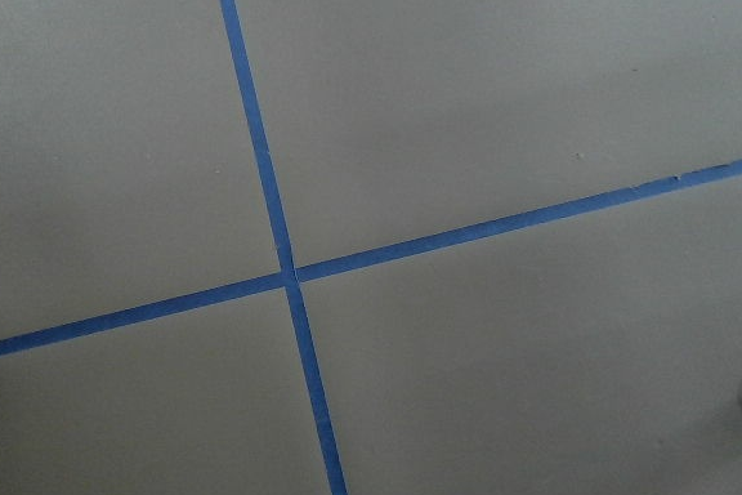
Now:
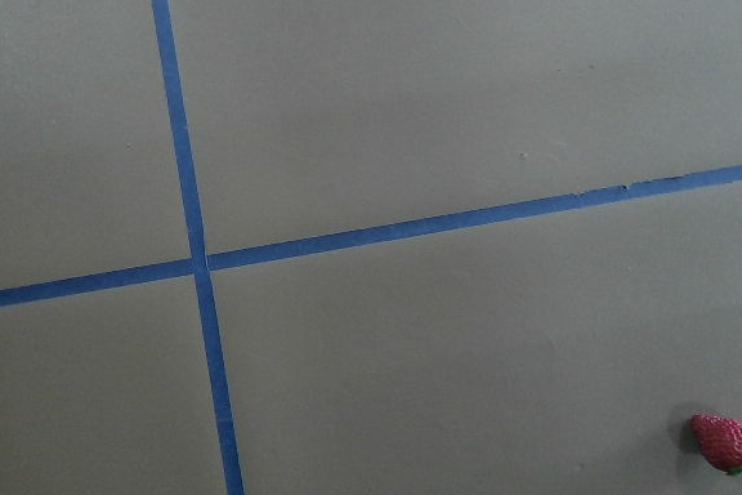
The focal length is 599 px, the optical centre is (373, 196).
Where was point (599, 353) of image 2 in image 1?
[667, 335]
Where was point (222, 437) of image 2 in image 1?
[321, 438]
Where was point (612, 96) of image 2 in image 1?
[656, 94]
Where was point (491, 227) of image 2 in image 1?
[555, 224]
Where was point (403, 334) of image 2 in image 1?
[482, 329]
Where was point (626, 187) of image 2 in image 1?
[677, 178]
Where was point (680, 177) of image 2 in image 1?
[727, 164]
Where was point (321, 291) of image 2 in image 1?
[403, 295]
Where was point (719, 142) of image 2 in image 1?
out of view
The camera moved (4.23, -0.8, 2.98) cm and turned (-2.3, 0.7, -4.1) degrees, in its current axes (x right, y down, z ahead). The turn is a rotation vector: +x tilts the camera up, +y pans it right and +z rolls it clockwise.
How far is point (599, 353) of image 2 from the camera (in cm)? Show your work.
Same point in image 1: (667, 335)
Lens distortion: small
With the camera's turn undone = (667, 335) rotated by (2.3, -0.7, 4.1) degrees = (646, 329)
Shift in x = 646 - 599 = 47 px
Pixels from centre = 646 - 373 = 273 px
Depth = (focal length * move right - pixels from centre * move ahead) / shift = (599 * 4.23 - 273 * 2.98) / 47 = (2533.77 - 813.54) / 47 = 1720.23 / 47 = 36.6 cm
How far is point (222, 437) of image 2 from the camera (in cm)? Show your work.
Same point in image 1: (321, 438)
Lens distortion: small
With the camera's turn undone = (321, 438) rotated by (2.3, -0.7, 4.1) degrees = (298, 406)
Shift in x = 298 - 222 = 76 px
Pixels from centre = 298 - 373 = -75 px
Depth = (focal length * move right - pixels from centre * move ahead) / shift = (599 * 4.23 - (-75) * 2.98) / 76 = (2533.77 - (-223.5)) / 76 = 2757.27 / 76 = 36.3 cm
